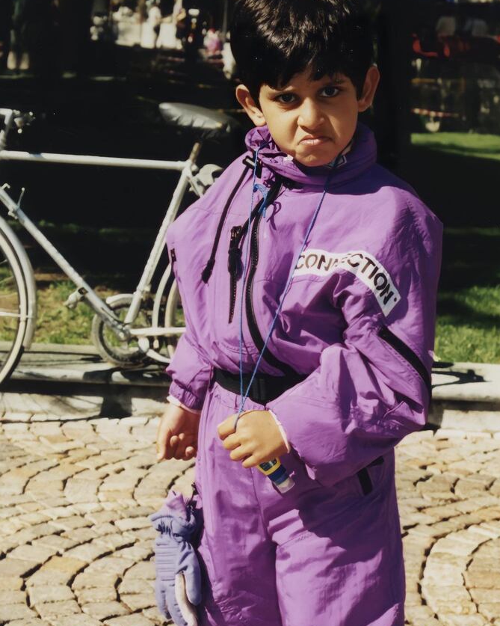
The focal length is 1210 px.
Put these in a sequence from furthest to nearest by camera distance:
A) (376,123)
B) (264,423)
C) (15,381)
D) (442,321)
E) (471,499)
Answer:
(376,123) > (442,321) > (15,381) > (471,499) > (264,423)

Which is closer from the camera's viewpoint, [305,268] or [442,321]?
[305,268]

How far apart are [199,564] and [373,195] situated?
0.86 metres

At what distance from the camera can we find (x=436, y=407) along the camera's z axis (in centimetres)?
599

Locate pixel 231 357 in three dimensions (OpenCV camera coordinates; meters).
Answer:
(-0.04, 0.09, 2.41)

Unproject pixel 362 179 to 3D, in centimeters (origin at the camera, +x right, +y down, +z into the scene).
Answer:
(22, -26, 239)

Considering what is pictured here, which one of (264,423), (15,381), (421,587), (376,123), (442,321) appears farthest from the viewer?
(376,123)

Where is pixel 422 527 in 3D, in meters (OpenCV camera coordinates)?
(0.67, 0.83, 4.70)

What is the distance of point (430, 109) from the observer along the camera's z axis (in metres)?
12.9

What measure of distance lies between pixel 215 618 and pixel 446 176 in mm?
11897

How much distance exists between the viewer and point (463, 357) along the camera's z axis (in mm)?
6840

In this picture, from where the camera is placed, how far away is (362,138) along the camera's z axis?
243 centimetres

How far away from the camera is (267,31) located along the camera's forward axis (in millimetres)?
2311

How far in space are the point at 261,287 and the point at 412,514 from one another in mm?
2726

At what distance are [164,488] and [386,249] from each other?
9.87 feet

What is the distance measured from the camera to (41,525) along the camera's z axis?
4648 mm

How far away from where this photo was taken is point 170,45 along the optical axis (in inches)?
423

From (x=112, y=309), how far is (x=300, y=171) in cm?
397

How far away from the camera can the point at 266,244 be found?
2357 millimetres

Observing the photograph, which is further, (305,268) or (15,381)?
(15,381)

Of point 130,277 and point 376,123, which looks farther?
point 376,123

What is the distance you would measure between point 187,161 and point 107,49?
17.2 feet

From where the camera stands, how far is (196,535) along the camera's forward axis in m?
2.58
